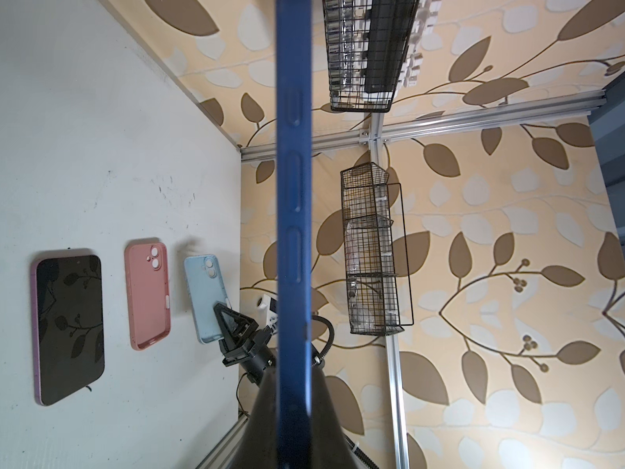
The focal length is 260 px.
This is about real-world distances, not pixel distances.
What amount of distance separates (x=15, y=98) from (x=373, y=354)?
30.81 inches

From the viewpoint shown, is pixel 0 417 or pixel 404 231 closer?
pixel 0 417

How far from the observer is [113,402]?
335mm

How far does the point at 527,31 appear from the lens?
0.512m

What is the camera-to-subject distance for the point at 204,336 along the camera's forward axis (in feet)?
1.510

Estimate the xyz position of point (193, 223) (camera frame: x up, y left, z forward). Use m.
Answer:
(0.021, 0.254, 0.535)

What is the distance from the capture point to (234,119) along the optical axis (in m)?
0.689

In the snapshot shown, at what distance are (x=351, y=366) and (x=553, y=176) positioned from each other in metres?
0.690

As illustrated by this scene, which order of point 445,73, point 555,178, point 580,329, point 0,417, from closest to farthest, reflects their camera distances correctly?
1. point 0,417
2. point 445,73
3. point 580,329
4. point 555,178

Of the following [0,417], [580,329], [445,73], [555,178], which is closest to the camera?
[0,417]

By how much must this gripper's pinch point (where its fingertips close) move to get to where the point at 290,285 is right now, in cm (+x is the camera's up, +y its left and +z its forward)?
(3.9, -0.2, -3.4)

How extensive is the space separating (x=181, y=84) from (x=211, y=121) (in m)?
0.114

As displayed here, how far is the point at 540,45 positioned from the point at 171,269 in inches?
32.12

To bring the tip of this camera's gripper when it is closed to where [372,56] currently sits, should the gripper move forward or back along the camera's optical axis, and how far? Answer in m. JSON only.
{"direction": "forward", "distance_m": 0.225}

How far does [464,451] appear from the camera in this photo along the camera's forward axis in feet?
2.097

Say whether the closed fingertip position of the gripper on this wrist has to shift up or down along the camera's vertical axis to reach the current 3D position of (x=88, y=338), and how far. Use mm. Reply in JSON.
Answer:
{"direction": "down", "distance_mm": 70}

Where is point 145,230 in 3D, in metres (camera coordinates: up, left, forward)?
(0.007, 0.274, 0.408)

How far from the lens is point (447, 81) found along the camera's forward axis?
0.620 m

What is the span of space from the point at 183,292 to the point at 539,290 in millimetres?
815

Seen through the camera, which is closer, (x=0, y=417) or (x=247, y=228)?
(x=0, y=417)

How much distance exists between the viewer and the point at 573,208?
69.2 cm

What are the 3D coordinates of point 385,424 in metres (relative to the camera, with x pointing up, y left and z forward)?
(-0.448, -0.181, 0.678)

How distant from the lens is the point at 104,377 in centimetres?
32.5

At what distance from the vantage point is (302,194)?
5.9 cm

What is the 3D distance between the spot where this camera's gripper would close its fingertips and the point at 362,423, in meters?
0.729

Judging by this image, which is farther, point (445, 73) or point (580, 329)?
point (580, 329)

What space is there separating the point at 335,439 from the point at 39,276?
1.162ft
